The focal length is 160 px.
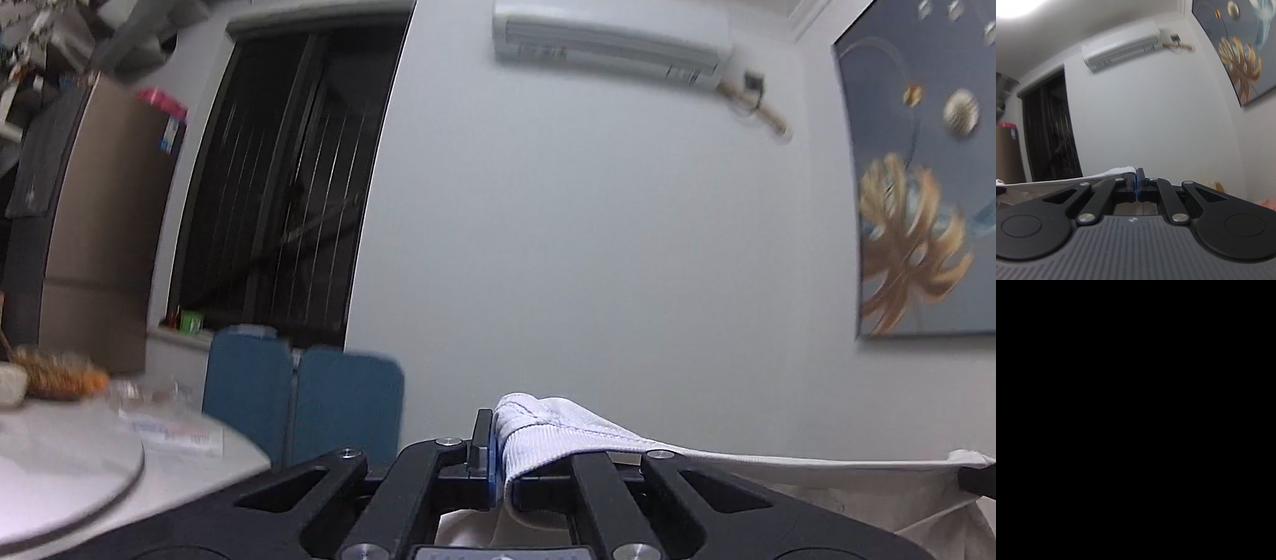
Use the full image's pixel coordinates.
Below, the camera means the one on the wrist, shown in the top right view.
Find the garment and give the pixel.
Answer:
(1066, 182)

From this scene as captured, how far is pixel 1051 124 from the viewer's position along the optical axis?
6.029 feet

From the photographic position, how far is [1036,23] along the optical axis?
104.2cm

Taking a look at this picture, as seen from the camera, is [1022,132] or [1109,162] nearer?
[1109,162]

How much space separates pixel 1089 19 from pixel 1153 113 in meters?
1.24

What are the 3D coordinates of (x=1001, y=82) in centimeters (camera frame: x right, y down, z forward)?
(-180.8, -75.2, 146.4)

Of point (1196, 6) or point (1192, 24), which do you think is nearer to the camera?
point (1196, 6)

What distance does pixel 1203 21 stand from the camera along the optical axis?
103.8 centimetres

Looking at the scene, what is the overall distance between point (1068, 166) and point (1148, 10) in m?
2.05

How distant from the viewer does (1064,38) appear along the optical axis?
143.4cm

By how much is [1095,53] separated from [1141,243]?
166.3 cm

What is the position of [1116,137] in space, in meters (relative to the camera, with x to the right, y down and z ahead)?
(-0.187, -0.022, 1.515)

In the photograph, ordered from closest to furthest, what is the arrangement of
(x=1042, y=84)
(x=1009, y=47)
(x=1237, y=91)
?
(x=1237, y=91) < (x=1009, y=47) < (x=1042, y=84)

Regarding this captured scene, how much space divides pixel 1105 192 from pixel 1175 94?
1468 mm

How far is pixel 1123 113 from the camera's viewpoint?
4.957ft

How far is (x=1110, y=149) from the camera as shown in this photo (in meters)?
1.52

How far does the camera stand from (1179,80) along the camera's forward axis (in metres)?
1.42

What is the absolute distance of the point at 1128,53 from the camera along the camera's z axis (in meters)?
1.47
